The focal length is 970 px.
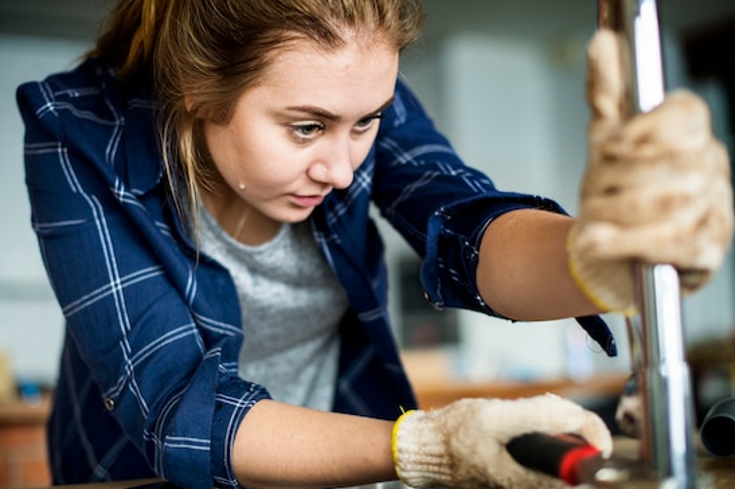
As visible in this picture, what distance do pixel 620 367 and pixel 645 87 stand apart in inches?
224

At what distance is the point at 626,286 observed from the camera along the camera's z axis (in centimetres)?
64

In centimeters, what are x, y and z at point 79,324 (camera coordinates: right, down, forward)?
(-28, 8, 94)

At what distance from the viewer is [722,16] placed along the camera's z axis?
5448 millimetres

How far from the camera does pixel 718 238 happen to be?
22.4 inches

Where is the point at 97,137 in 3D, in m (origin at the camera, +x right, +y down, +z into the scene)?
(-0.29, -0.12, 1.05)

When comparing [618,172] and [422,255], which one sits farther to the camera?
[422,255]

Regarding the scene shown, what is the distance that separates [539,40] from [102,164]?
16.9ft

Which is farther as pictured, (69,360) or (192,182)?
(69,360)

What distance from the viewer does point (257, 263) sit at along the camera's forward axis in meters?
1.19

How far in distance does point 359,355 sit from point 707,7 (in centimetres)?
466

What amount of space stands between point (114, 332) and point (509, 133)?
517 centimetres

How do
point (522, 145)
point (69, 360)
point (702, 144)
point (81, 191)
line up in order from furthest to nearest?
point (522, 145) > point (69, 360) > point (81, 191) > point (702, 144)

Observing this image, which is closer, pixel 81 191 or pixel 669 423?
pixel 669 423

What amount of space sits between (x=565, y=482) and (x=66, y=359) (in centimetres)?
86

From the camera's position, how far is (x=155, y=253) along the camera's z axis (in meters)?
0.99

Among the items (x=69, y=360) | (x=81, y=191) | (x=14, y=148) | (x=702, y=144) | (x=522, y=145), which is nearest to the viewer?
(x=702, y=144)

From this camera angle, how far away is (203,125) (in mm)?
1070

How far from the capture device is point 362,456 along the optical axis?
0.78 metres

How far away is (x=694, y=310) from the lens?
558 cm

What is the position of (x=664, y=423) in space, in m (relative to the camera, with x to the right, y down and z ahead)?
(0.18, 0.11, 0.59)

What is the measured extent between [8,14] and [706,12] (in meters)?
3.74

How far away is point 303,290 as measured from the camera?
1.23 metres
